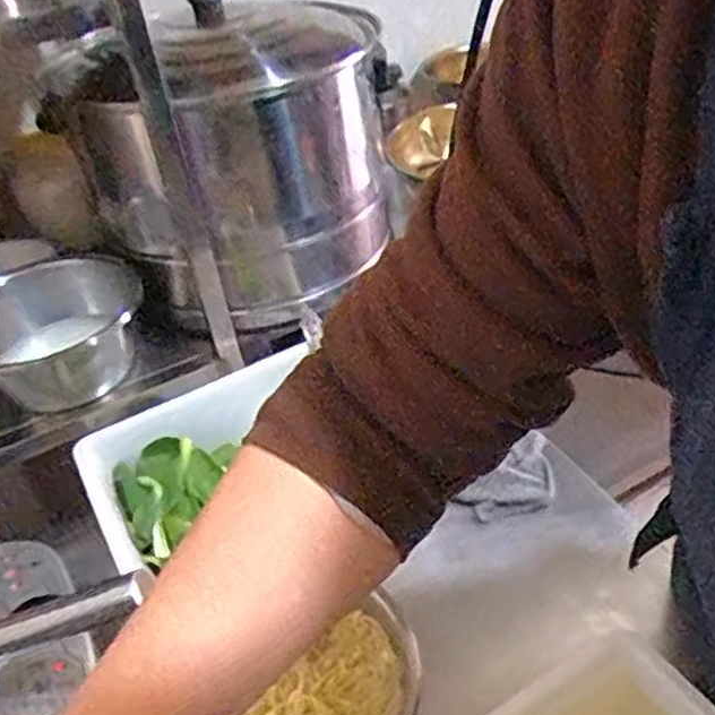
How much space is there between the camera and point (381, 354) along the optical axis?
36.5cm

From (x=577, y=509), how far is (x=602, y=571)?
0.222 feet

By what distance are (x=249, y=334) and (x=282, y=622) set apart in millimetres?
638

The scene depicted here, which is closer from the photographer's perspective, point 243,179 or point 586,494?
point 586,494

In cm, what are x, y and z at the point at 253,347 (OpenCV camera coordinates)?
(-12.7, -1.2, 96.5)

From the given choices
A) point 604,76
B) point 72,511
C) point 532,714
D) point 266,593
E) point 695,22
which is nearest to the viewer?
point 695,22

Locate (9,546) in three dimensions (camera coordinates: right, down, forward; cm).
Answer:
(-35.1, 19.2, 80.7)

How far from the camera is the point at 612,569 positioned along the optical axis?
2.487ft

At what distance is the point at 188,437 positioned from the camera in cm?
88.7

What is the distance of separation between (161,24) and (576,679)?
79.3 cm

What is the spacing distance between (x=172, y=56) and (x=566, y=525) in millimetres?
652

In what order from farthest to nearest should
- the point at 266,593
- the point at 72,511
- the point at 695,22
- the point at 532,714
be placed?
the point at 72,511
the point at 532,714
the point at 266,593
the point at 695,22

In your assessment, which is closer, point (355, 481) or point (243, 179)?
point (355, 481)

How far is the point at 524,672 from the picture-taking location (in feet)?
2.353

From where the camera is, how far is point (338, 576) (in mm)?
358

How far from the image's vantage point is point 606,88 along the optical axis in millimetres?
255

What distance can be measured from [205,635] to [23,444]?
24.79 inches

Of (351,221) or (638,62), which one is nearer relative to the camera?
(638,62)

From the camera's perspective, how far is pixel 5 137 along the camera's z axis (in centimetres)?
102.1

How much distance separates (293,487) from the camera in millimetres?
358

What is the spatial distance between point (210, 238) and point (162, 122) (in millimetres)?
203

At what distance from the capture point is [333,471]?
35.9cm

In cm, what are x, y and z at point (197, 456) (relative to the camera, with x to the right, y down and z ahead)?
(-17.2, 10.7, 84.8)
